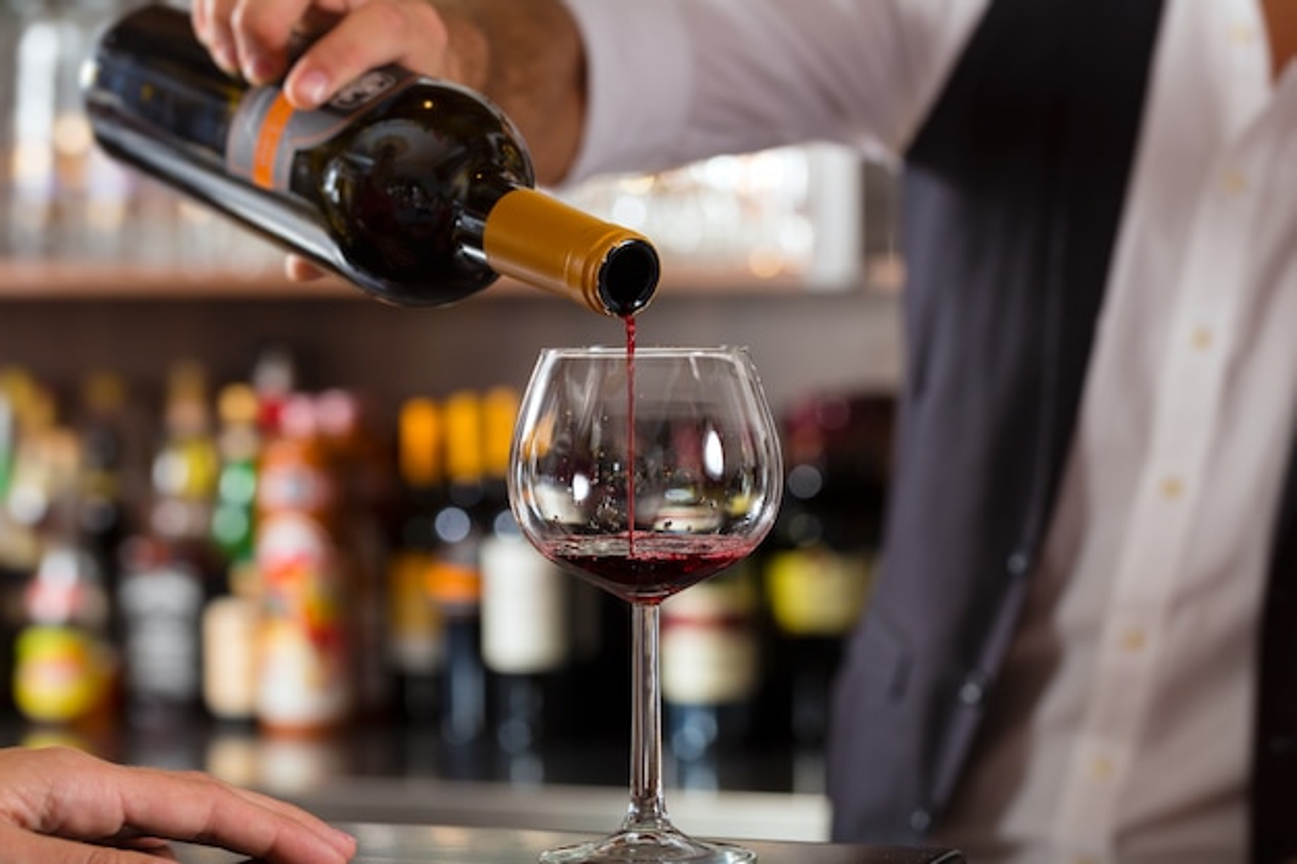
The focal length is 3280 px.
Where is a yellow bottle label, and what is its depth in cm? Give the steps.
Location: (817, 591)
Edge pixels: (769, 593), (869, 587)
Apparent span = sqrt((869 - 769)^2 + (593 - 587)^2) = 100 px
True span ≈ 7.9 cm
Depth = focal length * true span / apparent span = 3280 * 7.9 / 100 = 259.1 cm
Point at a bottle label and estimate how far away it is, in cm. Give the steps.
Location: (297, 129)
Edge pixels: (226, 160), (413, 73)
Apparent span = sqrt((413 - 226)^2 + (160 - 73)^2) = 206 px
True span ≈ 9.3 cm
Depth = focal length * true span / apparent span = 3280 * 9.3 / 206 = 148.1 cm
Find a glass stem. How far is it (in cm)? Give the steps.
Location: (645, 724)
Edge pixels: (645, 603), (649, 829)
Apparent span = sqrt((649 - 645)^2 + (829 - 603)^2) = 226 px
True span ≈ 8.8 cm
Depth = focal length * true span / apparent span = 3280 * 8.8 / 226 = 127.7 cm
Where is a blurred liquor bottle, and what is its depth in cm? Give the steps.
Location: (519, 606)
Edge pixels: (494, 390), (535, 746)
Apparent span = sqrt((535 - 494)^2 + (746 - 390)^2) = 358 px
True span ≈ 28.6 cm
Depth = focal length * true span / apparent span = 3280 * 28.6 / 358 = 262.0 cm
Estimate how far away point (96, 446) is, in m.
2.928
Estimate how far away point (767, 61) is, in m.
1.809
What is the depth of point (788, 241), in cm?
261.4
